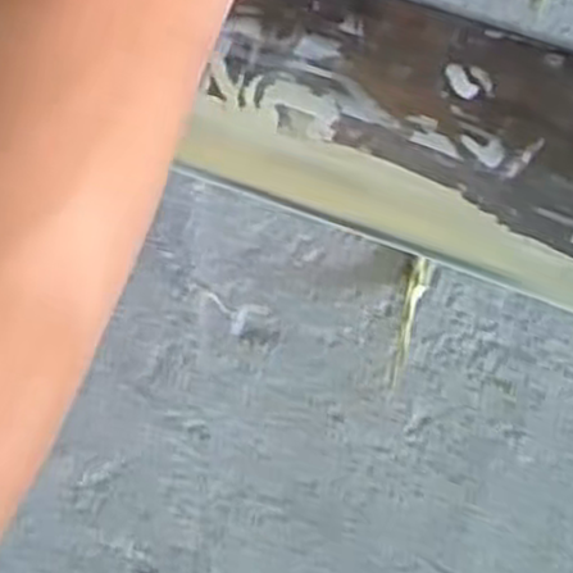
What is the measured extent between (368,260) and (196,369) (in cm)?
6.9

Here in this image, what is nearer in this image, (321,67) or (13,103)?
(13,103)

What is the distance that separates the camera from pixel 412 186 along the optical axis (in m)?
0.342

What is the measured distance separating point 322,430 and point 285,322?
0.037 metres

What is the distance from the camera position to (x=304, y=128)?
0.347 metres

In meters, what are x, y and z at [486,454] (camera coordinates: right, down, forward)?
(0.064, 0.054, 0.329)

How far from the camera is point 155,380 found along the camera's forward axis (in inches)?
13.08

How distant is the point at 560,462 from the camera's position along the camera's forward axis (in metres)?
0.329

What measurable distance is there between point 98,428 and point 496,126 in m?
0.170

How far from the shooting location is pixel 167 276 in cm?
34.1

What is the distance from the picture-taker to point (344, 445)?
33.0 cm

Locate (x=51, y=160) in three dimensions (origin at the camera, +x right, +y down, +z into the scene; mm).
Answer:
(-51, -27, 213)

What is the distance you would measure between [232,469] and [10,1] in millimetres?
171

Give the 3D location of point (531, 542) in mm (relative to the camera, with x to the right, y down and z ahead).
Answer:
(76, 80, 324)

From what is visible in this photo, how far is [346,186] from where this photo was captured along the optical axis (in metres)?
0.341

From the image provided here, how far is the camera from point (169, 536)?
322 millimetres

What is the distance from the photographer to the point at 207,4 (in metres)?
0.240

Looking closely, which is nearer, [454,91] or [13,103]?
[13,103]

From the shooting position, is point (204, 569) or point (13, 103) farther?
point (204, 569)

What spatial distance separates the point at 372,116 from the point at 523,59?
5.7cm

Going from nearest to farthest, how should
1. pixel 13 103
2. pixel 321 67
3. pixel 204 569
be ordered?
pixel 13 103, pixel 204 569, pixel 321 67

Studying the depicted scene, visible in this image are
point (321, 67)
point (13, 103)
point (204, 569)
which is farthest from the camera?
point (321, 67)

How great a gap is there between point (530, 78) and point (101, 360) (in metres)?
0.177
